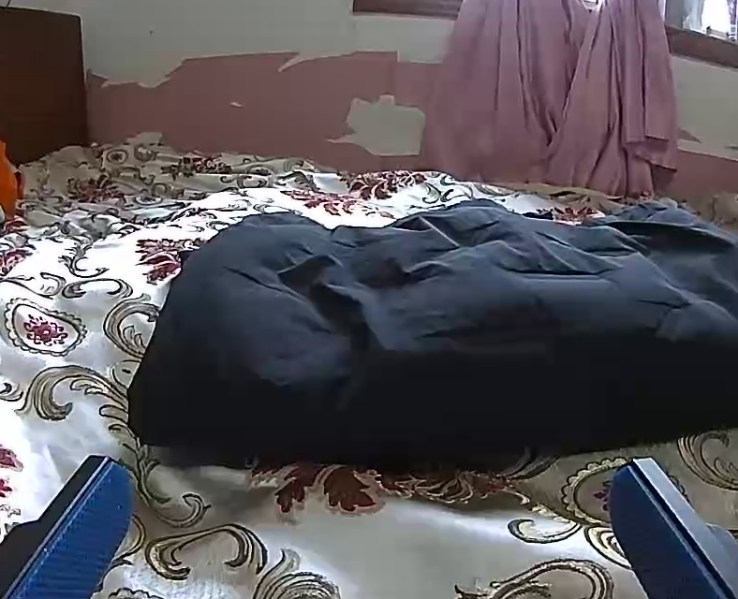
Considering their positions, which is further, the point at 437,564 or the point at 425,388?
the point at 425,388

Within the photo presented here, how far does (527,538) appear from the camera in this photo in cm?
27.0

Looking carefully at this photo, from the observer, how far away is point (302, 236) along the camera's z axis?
48.2cm

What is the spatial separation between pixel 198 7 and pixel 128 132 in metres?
0.45

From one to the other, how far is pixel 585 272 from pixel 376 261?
0.16 metres

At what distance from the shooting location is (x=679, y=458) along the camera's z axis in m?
0.34

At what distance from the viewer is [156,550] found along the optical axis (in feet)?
0.96

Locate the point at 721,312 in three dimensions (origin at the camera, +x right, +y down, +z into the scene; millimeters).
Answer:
(261, 9, 374)

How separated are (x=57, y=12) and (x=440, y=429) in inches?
67.15

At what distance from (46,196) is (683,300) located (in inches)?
52.51

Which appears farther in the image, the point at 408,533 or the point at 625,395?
the point at 625,395

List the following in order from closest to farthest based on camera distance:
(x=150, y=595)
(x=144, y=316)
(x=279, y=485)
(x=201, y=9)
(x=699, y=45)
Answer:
(x=150, y=595), (x=279, y=485), (x=144, y=316), (x=699, y=45), (x=201, y=9)

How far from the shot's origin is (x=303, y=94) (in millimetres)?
1556

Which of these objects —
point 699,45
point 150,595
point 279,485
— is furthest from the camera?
point 699,45

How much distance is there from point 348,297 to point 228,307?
0.271ft

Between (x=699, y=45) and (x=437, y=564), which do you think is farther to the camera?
(x=699, y=45)

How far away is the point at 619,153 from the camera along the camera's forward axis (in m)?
1.39

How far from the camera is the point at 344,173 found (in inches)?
51.40

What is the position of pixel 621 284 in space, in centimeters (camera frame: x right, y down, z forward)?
(17.8, -1.0, 38.4)

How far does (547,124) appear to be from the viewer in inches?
56.25

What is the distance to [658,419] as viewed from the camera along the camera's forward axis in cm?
35.1

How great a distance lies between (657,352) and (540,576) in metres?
0.17

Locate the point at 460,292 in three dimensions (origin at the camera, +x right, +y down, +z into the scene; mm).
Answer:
(60, -5, 381)
